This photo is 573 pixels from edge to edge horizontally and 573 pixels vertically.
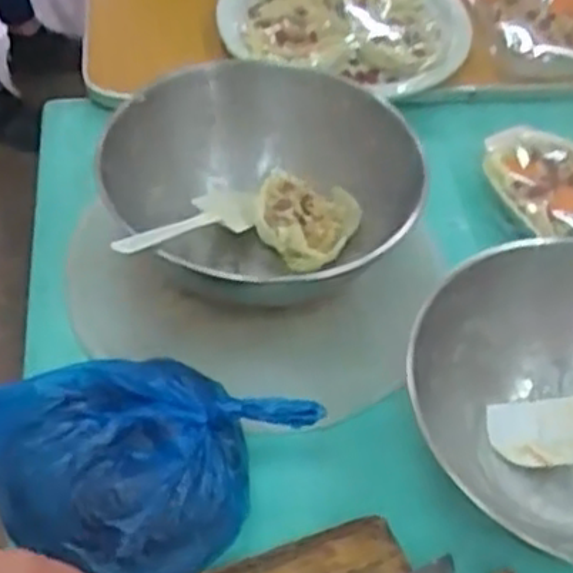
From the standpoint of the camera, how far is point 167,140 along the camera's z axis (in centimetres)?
75.8

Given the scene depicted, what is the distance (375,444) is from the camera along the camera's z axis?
62.3 centimetres

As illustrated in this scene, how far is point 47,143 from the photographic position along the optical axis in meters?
0.86

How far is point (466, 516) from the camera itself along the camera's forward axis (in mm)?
581

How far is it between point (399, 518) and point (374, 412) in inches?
3.26

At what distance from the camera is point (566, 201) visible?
0.77m

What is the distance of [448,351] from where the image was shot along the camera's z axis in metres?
0.64

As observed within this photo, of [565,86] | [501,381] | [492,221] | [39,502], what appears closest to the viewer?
[39,502]

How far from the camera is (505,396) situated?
2.174ft

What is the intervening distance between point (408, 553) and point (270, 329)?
0.21m

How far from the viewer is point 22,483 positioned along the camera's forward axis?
0.53m

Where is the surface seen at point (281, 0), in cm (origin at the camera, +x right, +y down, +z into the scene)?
(-0.5, -28.5, 87.7)

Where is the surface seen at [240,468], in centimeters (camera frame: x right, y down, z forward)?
(-3.0, 11.6, 56.1)

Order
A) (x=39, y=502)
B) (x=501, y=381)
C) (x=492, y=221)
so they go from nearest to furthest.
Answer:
(x=39, y=502), (x=501, y=381), (x=492, y=221)

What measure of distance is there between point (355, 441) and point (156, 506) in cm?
16.6

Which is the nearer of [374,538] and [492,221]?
[374,538]

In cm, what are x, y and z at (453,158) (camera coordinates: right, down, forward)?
(16.1, -12.3, 85.1)

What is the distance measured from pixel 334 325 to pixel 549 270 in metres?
0.17

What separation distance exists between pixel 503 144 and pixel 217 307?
317mm

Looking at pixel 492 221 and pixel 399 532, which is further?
pixel 492 221

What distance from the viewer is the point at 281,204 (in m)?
0.71

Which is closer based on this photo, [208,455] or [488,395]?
[208,455]

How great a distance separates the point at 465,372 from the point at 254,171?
250 mm
